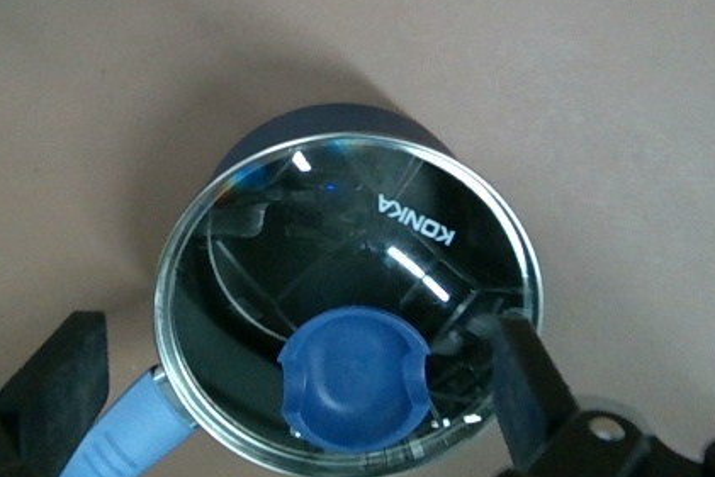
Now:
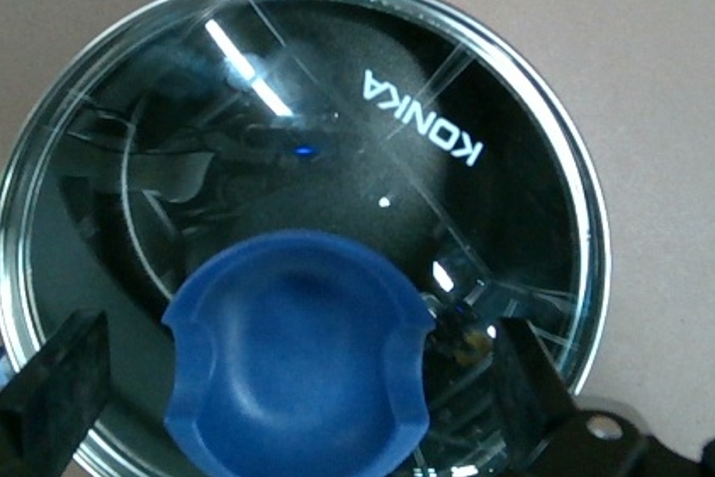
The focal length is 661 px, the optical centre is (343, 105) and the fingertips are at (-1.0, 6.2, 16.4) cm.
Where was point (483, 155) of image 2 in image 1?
[455, 237]
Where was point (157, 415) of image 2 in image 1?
[255, 404]
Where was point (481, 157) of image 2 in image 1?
[454, 239]
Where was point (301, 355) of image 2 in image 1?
[355, 371]
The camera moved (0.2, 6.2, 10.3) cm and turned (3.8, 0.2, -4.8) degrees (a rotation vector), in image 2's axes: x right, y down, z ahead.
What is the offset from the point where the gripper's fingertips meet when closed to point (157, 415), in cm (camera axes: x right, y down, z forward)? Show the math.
Same point in image 1: (255, 404)
Lens distortion: small
With the camera's turn undone = (255, 404) rotated by (-3.8, -0.2, 4.8) degrees = (222, 450)
Disparity in x = 222 − 157 = 65 px
Pixels from centre = 222 − 343 = -121 px
Depth = (focal length × move right − pixels from centre × move ahead) ÷ disparity = (661 × 0.2 − (-121) × 10.3) ÷ 65 = (132.2 − (-1246.3)) ÷ 65 = 1378.5 ÷ 65 = 21.2 cm
Right of the camera = (x − centre x) × depth ÷ focal length = (157 − 343) × 21.2 ÷ 661 = -6.0 cm
Down from the camera = (y − centre y) × depth ÷ focal length = (415 − 105) × 21.2 ÷ 661 = 9.9 cm
From the fingertips = (right, down, depth) − fingertips = (-6.0, 9.9, 21.2) − (-1.0, 6.2, 16.4) = (-5.0, 3.7, 4.8) cm
Between the fingers? no
